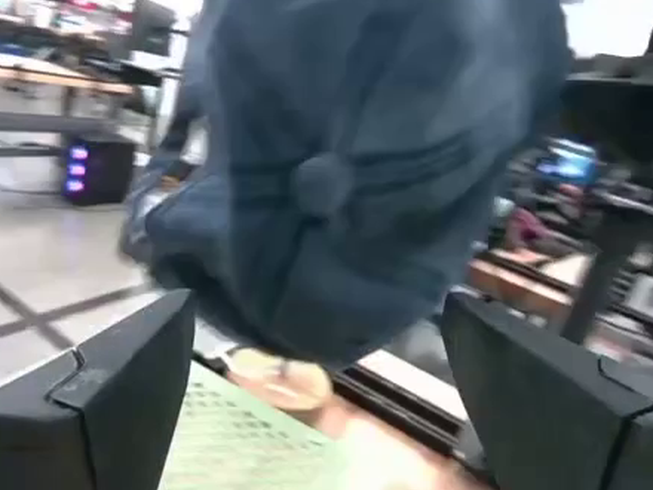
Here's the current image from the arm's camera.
Looking down the gripper's axis, how far ahead of the tips is the blue hat? Tell me briefly.
That'd be 42 mm.
Give me the side offset to the blue hat, measured from the fingertips. Tell me briefly.
About 4 mm to the right.
What's the image-vertical offset of the blue hat from the gripper's line in the wrist camera? Tell me briefly.
Around 27 mm up, I think.
